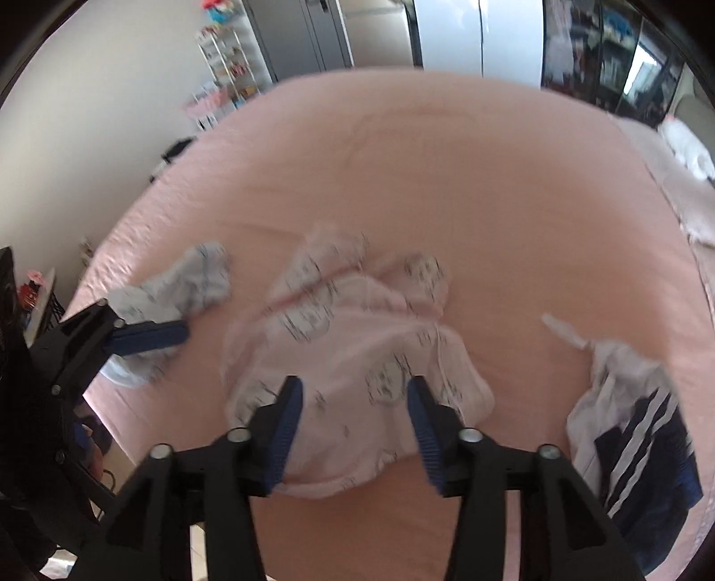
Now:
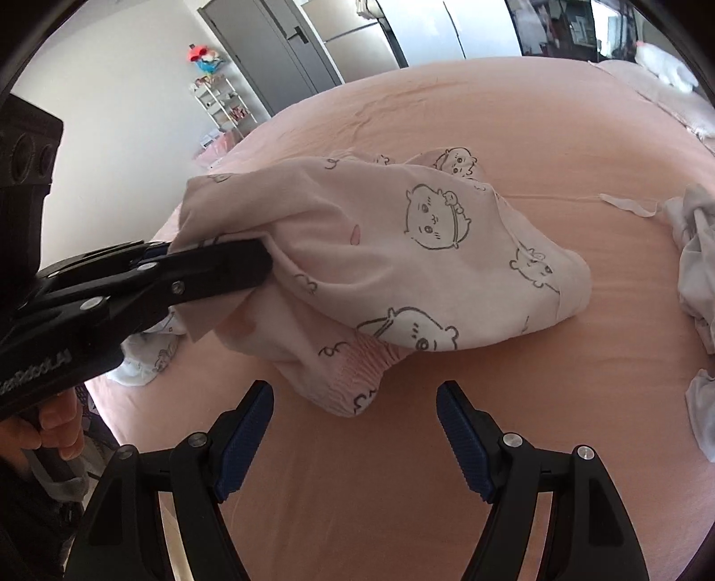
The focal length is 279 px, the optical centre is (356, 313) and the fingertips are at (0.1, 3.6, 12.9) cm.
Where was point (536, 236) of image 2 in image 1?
[463, 372]
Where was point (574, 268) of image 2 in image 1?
[480, 403]
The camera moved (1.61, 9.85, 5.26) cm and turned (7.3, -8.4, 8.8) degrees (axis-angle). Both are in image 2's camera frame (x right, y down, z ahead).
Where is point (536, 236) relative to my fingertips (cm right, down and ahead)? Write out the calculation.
Match in image 1: (463, 372)
Lens distortion: too large to triangulate
Estimated depth ≈ 14.1 cm
Right of the camera ≈ 11.1 cm
Down from the camera ≈ -4.7 cm
From the fingertips = (right, down, depth) − fingertips = (11.1, -4.7, 14.1) − (0.1, 3.6, 12.9) = (11.0, -8.3, 1.2) cm
Would closing now pinch that exact spot? no
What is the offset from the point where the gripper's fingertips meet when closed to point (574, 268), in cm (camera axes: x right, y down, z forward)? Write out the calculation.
Match in image 1: (480, 403)
Lens distortion: too large to triangulate
Estimated depth ≈ 12.0 cm
Right of the camera ≈ 12.3 cm
Down from the camera ≈ -2.5 cm
From the fingertips = (right, down, depth) − fingertips = (12.3, -2.5, 12.0) − (0.1, 3.6, 12.9) = (12.2, -6.1, -0.9) cm
Would closing now pinch that exact spot? no
